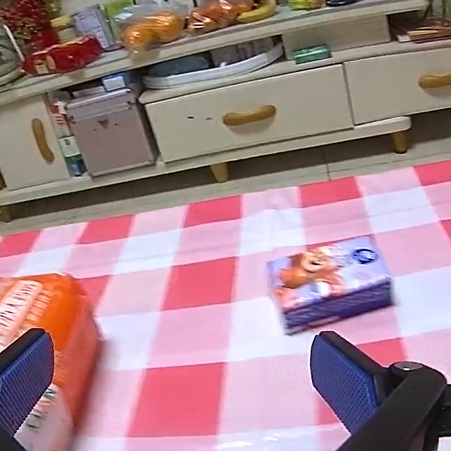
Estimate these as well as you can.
1. Would you mind estimating how wide the purple packet is in mm?
70 mm wide.
